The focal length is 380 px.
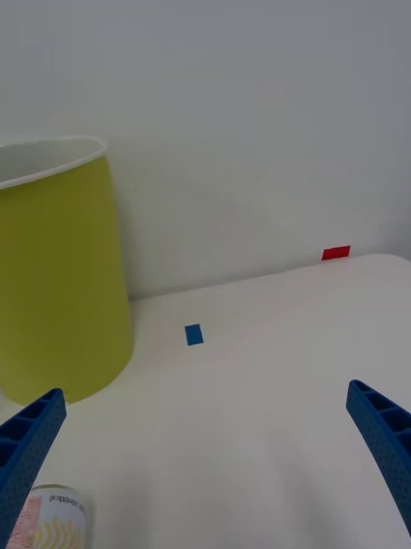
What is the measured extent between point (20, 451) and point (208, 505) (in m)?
0.217

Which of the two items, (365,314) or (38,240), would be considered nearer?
(38,240)

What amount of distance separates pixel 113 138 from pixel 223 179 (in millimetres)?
139

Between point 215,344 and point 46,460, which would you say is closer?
point 46,460

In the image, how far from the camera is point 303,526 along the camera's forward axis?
25.8 centimetres

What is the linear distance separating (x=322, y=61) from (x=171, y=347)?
369 mm

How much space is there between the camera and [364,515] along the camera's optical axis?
26.0 cm

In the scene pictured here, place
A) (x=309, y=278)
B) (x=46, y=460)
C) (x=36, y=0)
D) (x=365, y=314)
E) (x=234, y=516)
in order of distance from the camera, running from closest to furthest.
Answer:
(x=234, y=516) → (x=46, y=460) → (x=36, y=0) → (x=365, y=314) → (x=309, y=278)

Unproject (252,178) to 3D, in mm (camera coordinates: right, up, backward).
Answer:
(60, 122, -487)

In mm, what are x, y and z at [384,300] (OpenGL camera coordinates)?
(227, -33, -478)

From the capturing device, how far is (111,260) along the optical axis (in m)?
0.361

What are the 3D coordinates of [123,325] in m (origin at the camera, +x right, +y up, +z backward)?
(-0.088, -0.055, -0.405)

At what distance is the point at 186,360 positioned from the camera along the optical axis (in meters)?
0.421

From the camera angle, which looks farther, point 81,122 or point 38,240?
point 81,122

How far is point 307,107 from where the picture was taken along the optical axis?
45.4 centimetres

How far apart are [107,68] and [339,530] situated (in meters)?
0.462

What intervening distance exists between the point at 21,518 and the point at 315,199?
1.532ft

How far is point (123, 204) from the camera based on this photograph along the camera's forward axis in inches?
18.37

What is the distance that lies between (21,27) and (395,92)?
0.420 metres

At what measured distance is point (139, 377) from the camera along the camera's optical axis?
0.406 metres

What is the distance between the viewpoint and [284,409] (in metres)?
0.348

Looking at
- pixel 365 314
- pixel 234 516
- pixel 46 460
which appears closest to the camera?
pixel 234 516

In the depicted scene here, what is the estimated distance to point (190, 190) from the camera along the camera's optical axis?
0.475 m
